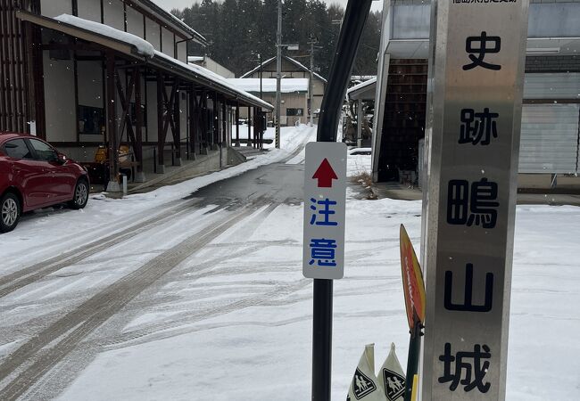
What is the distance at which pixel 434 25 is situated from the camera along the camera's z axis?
2.55m

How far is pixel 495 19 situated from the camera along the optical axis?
2.43 metres

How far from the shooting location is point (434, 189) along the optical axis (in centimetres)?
256

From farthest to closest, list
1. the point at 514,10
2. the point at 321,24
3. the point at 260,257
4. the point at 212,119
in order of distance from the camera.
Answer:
the point at 321,24 > the point at 212,119 > the point at 260,257 > the point at 514,10

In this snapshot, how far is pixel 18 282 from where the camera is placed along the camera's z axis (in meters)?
6.43

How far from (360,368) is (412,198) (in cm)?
1113

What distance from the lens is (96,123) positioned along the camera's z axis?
60.9 ft

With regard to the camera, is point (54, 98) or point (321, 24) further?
point (321, 24)

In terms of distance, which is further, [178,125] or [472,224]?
[178,125]

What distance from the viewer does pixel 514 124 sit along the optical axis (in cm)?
247

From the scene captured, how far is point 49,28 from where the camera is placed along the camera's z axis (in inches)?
542

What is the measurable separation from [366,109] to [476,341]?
38413 mm

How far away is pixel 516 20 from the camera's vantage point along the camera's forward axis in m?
2.42

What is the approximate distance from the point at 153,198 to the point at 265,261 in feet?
24.5

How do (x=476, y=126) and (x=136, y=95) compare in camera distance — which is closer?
(x=476, y=126)

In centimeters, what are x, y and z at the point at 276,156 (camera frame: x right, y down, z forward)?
(-96, -308, 3512)

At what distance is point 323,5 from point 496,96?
82524 millimetres

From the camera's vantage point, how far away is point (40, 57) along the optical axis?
49.3 ft

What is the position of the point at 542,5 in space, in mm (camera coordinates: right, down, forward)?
(5441, -4208, 10875)

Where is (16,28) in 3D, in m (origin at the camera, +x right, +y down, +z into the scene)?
(-7.83, -4.95, 14.43)

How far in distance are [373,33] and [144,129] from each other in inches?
1322

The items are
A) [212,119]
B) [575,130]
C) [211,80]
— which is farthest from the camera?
[212,119]

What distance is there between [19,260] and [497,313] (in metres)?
7.08
